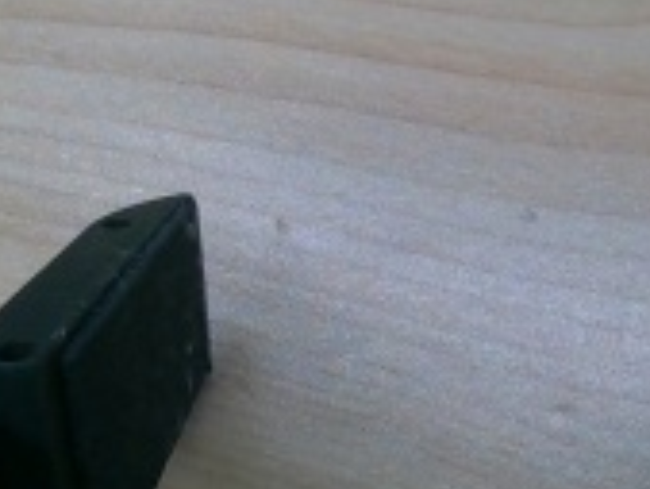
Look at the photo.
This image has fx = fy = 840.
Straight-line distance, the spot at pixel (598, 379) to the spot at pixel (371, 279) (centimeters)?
3.1 cm

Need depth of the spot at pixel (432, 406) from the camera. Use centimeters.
10.1 cm

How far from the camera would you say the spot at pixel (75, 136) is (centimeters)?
12.4 cm

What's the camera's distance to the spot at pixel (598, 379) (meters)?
0.099 m

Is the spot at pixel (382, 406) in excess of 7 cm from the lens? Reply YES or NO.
YES

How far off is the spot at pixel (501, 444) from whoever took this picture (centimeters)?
9.8 cm

